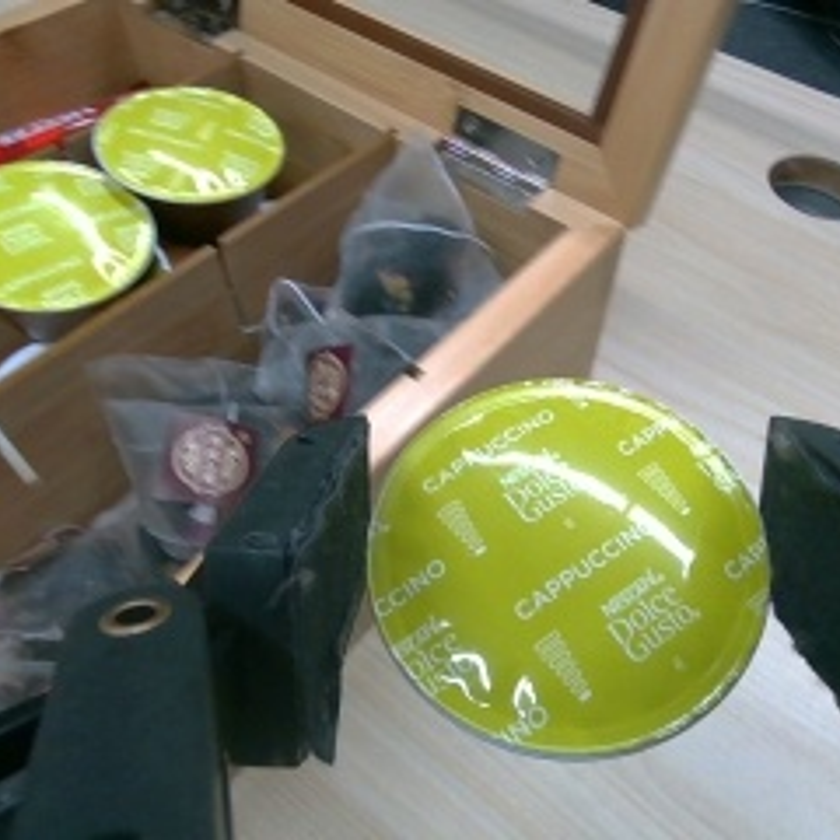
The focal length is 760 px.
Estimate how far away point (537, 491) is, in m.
0.09
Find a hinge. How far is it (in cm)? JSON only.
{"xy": [498, 159], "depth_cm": 23.2}
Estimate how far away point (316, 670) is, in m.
0.07
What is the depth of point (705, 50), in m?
0.19
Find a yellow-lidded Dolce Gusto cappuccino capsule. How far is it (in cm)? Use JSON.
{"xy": [568, 551], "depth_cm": 8.8}
